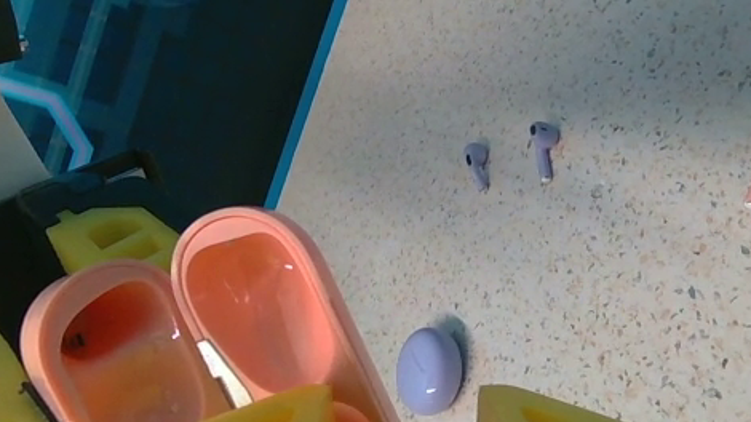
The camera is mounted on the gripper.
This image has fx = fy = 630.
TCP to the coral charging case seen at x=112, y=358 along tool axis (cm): 1
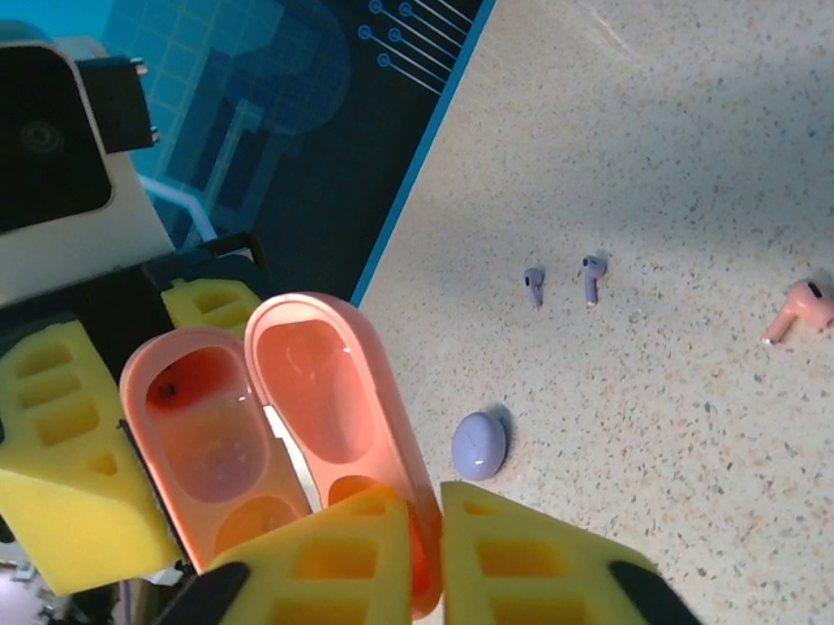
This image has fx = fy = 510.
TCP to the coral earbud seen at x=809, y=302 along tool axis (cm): 13
